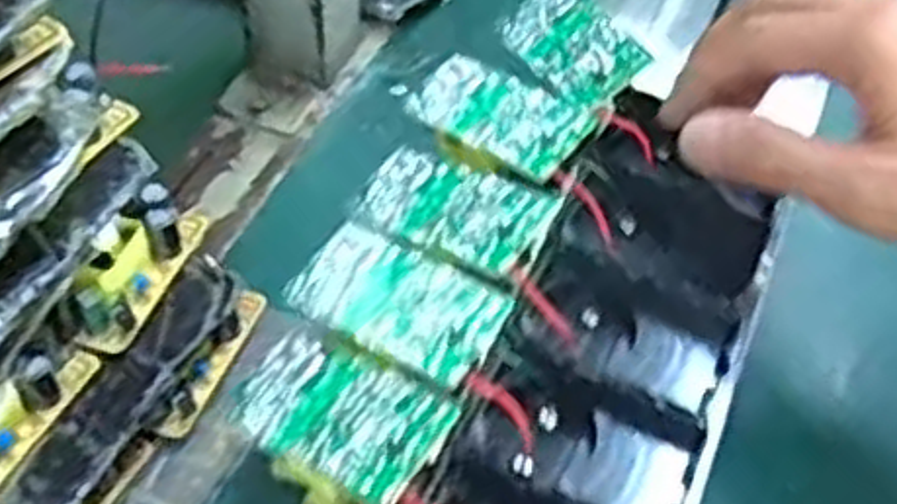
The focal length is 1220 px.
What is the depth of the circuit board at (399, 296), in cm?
38.0
